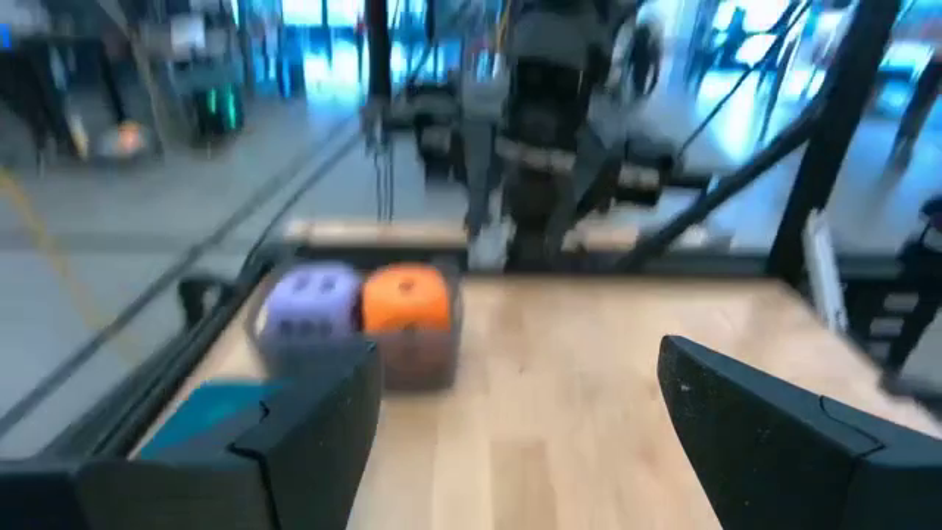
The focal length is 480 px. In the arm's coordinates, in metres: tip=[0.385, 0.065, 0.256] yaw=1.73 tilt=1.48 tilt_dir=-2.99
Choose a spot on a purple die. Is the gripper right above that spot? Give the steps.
Purple die: at (308, 301)
Where the gripper would land: below the image
Offset right in the image ≈ -0.166 m
Offset up in the image ≈ 0.301 m
Image right, in the arm's axes = (cos(yaw), sin(yaw)) = (cos(1.73), sin(1.73)) = (-0.159, 0.987)
Image up, in the arm's axes = (-sin(yaw), cos(yaw)) = (-0.987, -0.159)
Move = offset right × image right + offset up × image up = -0.166 × (-0.159, 0.987) + 0.301 × (-0.987, -0.159) = (-0.271, -0.212) m
Target = tip + move = (0.385, 0.065) + (-0.271, -0.212) = (0.114, -0.147) m
Length of the move = √((-0.271)² + (-0.212)²) = 0.344 m
Lined up (within 0.02 m)? 0.344 ≥ 0.02, so no
